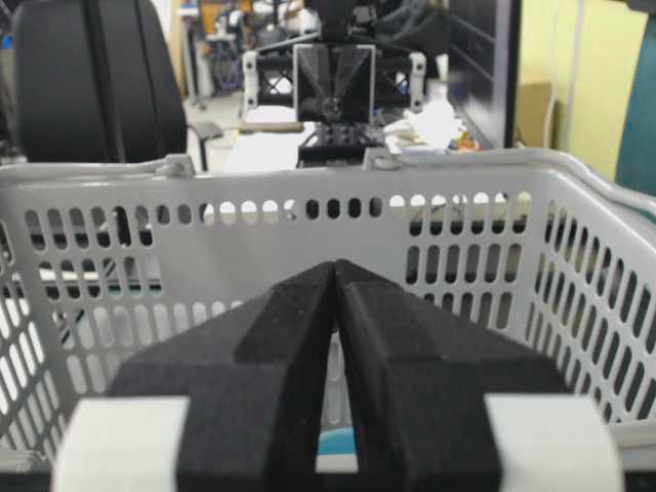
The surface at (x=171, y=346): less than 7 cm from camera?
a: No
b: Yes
a: No
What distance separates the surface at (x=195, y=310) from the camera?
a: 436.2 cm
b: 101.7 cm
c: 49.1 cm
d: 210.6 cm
c: 49.1 cm
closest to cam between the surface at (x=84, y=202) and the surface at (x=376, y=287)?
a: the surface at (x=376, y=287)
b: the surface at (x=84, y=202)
a: the surface at (x=376, y=287)
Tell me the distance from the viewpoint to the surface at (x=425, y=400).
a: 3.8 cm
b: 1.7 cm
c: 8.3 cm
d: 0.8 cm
c: 8.3 cm
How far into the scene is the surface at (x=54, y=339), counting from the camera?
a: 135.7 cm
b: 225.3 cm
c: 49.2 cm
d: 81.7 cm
c: 49.2 cm
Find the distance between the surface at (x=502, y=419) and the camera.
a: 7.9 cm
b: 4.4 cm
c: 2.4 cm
a: 7.9 cm
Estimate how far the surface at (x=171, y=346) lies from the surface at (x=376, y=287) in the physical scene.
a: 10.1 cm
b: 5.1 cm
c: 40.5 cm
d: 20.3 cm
b: 5.1 cm
